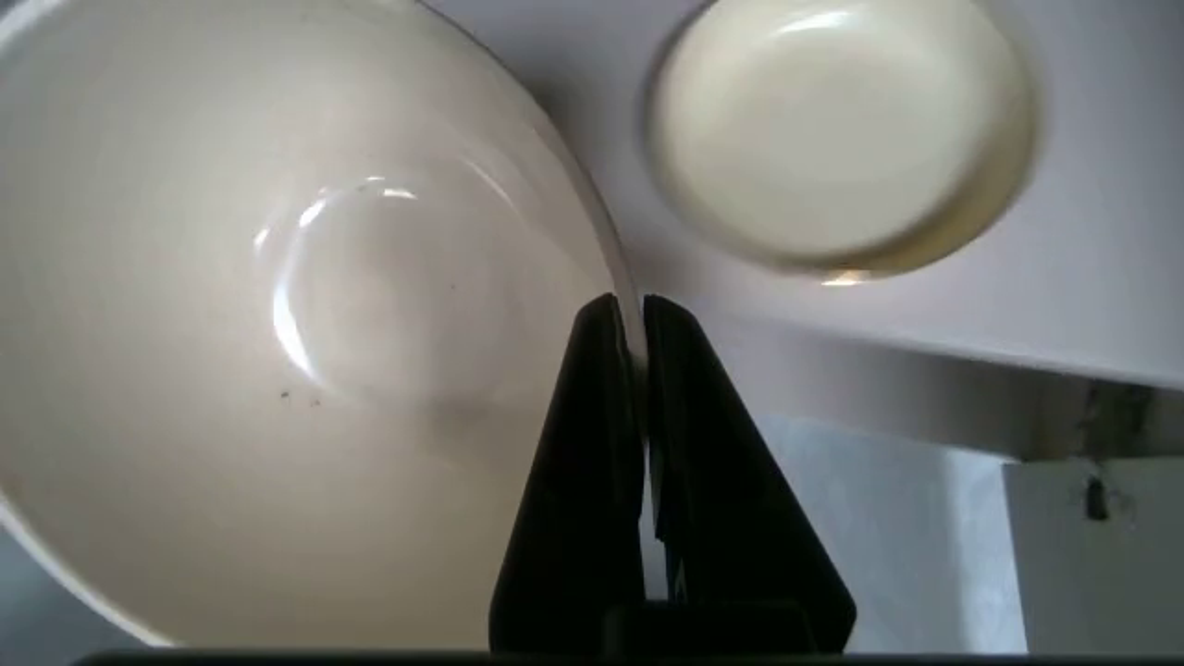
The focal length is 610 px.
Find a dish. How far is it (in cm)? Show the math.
Location: (844, 113)
Edge pixels: (652, 138), (1035, 138)
Size in the image = 1035 - 652 = 383 px
Real size ≈ 16.8 cm
Depth = focal length × real size / size in the image = 610 × 16.8 / 383 = 26.8 cm
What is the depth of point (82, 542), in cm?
14.6
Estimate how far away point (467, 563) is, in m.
0.168
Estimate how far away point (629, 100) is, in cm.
31.5
